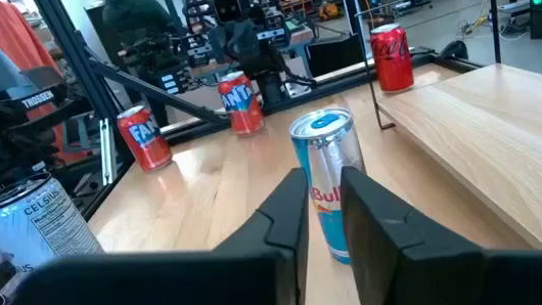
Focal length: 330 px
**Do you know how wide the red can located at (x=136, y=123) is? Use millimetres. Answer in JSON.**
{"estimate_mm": 61}

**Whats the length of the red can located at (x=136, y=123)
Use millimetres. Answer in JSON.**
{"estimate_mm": 122}

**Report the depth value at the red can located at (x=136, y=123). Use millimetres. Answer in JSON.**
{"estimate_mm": 618}

